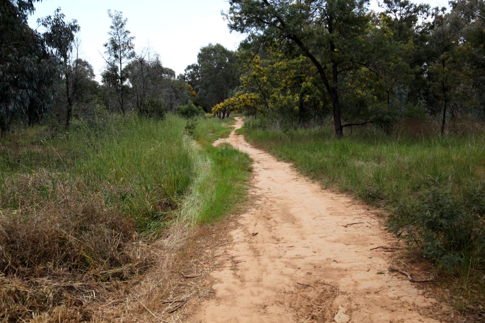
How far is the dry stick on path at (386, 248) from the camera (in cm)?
359.2
